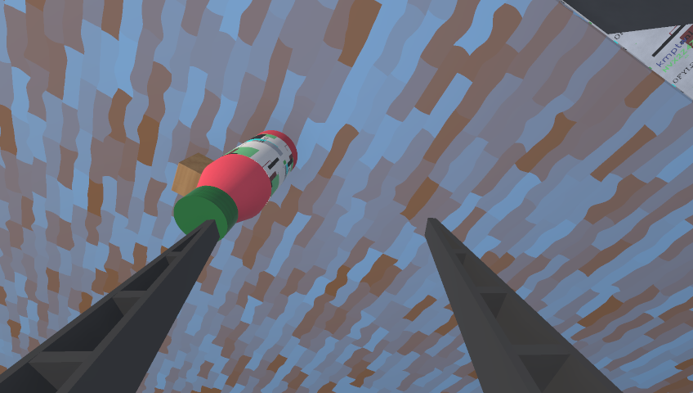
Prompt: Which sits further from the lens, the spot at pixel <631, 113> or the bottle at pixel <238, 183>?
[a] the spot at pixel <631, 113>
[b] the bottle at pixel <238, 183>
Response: a

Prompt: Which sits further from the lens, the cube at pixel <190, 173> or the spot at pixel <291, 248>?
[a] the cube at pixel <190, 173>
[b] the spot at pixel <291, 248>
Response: b

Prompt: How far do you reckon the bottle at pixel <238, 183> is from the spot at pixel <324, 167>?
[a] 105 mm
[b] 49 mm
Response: a

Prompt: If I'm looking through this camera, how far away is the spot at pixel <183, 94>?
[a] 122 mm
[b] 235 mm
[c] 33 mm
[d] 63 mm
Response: b

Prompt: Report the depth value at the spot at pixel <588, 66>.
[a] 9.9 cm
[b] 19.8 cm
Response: b

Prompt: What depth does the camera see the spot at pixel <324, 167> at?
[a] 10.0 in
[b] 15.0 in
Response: a

